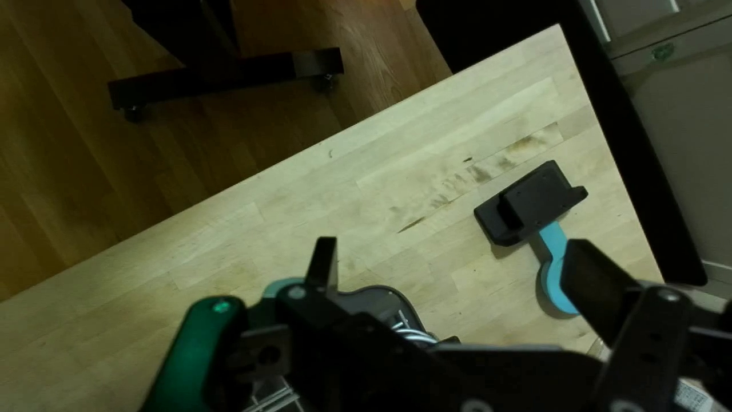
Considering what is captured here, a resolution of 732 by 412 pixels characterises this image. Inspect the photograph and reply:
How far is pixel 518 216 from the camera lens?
409mm

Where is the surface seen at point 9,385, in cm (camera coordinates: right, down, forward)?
(-33.7, 16.7, 39.4)

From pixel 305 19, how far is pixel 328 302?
130.5 centimetres

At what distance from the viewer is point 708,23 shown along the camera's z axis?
692 millimetres

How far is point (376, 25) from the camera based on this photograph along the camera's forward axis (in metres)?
1.290

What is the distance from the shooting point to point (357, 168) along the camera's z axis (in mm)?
427

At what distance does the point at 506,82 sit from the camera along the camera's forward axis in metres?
0.440

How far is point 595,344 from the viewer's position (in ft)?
1.581

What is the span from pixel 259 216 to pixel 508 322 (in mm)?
293

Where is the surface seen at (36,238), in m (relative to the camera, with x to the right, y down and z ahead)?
(-0.963, 0.091, 1.218)

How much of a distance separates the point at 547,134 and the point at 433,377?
43.2 cm

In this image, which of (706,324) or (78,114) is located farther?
(78,114)

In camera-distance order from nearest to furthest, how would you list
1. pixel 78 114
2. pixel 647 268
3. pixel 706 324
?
pixel 706 324 → pixel 647 268 → pixel 78 114

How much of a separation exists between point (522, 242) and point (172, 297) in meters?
0.367

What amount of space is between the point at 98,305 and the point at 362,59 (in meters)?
1.078

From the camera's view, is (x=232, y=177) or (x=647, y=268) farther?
(x=232, y=177)

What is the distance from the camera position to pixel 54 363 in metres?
0.397

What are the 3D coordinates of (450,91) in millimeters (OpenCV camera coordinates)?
(84, -120, 433)

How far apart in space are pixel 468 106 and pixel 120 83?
1.069 meters

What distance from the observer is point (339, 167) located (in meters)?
0.424

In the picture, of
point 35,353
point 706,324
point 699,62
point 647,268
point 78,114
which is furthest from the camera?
point 78,114

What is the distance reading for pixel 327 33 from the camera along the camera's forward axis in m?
1.274

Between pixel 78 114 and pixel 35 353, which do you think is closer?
pixel 35 353
